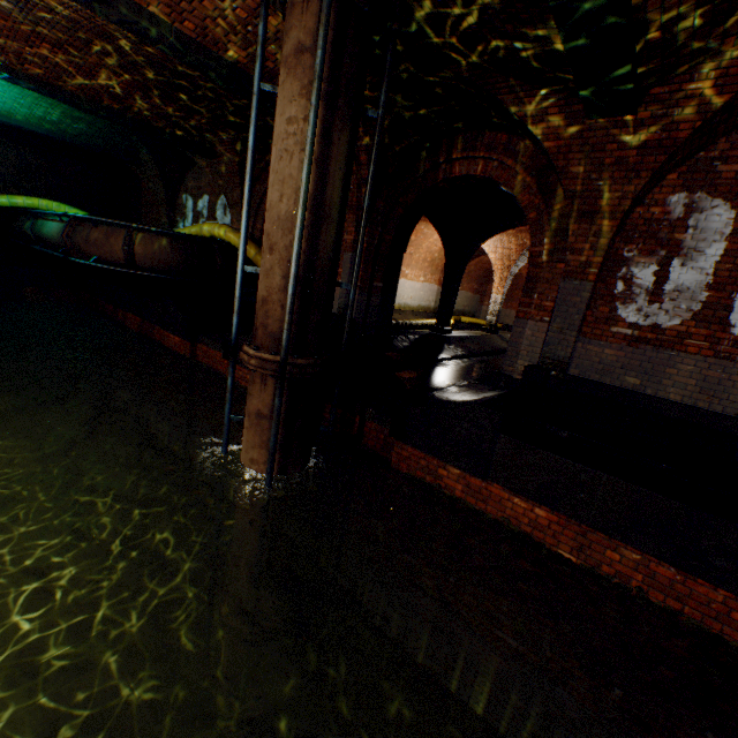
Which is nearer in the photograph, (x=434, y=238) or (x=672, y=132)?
(x=672, y=132)

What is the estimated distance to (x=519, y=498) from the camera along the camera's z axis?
4898mm

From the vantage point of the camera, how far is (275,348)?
4.77 metres

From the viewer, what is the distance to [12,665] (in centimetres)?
588

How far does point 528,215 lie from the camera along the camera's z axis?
667cm

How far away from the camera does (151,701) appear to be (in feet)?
18.9

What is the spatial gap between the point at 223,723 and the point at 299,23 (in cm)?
931

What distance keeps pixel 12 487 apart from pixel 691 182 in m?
16.1

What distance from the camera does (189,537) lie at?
28.2 ft

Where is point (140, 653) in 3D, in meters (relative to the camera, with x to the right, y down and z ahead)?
(-3.96, 4.92, 6.39)

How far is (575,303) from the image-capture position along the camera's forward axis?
6.11 metres

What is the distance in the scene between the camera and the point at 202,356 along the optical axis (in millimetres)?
10086

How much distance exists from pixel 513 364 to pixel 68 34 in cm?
959

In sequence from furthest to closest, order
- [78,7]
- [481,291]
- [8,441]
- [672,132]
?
[481,291] → [8,441] → [78,7] → [672,132]

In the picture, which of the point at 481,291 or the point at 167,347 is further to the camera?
the point at 481,291

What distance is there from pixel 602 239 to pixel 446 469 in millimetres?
4326

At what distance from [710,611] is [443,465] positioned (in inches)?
124

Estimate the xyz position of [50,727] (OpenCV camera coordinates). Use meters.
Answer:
(-4.63, 5.20, 5.36)

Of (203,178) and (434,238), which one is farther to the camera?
(434,238)

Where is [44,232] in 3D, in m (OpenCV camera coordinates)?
(-9.57, -4.03, 10.88)

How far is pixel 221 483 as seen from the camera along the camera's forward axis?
5.62 meters

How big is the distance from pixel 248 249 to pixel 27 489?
8.76 meters

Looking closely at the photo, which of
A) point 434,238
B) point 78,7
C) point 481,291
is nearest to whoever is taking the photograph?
point 78,7
